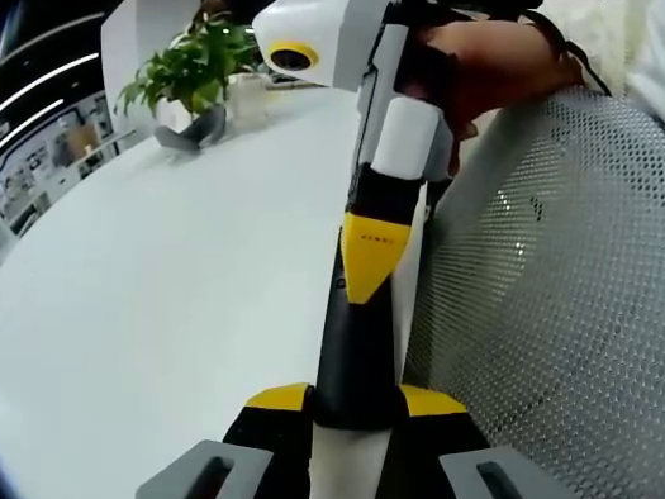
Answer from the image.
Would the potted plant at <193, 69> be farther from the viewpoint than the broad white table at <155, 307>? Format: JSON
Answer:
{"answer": true}
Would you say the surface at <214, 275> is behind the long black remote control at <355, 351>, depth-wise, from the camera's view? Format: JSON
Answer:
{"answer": true}
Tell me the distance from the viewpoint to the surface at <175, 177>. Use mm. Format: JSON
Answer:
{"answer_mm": 393}
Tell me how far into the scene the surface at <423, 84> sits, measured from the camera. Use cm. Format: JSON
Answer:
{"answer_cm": 8.5}
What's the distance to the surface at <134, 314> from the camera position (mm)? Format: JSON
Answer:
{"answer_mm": 174}
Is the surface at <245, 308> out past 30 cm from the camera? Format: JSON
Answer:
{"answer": false}
